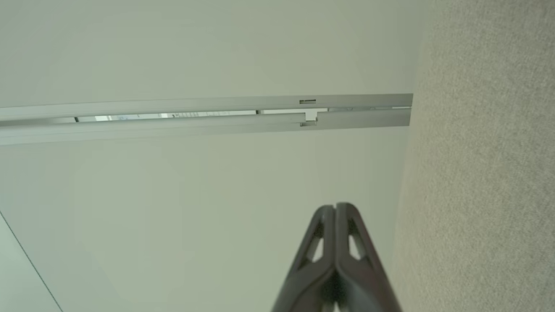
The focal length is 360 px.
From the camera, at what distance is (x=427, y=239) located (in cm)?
33.1

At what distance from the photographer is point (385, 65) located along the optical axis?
0.69 metres

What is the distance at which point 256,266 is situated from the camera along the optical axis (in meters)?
0.88

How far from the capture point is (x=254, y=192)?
0.81 m

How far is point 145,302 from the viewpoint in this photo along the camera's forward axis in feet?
3.08

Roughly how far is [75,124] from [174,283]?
1.388 feet

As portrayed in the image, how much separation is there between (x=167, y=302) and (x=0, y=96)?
22.65 inches

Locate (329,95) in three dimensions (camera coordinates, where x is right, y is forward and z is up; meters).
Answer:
(0.104, 0.719, 0.120)

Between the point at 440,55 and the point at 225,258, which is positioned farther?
the point at 225,258

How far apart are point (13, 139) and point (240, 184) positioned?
435 millimetres

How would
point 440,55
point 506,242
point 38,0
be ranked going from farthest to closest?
point 38,0, point 440,55, point 506,242

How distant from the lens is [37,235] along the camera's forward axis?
838 millimetres

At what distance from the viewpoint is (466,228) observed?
0.25 metres

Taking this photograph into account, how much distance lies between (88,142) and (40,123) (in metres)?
0.09

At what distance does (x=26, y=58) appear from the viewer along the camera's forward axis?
0.69 meters

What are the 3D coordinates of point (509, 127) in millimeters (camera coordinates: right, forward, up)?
(137, 198, 18)

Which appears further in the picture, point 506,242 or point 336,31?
point 336,31

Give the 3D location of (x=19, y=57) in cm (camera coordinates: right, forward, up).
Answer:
(-44.8, 69.0, 17.1)

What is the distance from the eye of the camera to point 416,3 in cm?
64.5

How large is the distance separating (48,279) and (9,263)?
8.8 cm

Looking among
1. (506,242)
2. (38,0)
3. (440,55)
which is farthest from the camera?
(38,0)

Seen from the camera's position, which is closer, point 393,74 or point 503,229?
point 503,229

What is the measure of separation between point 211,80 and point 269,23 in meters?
0.15
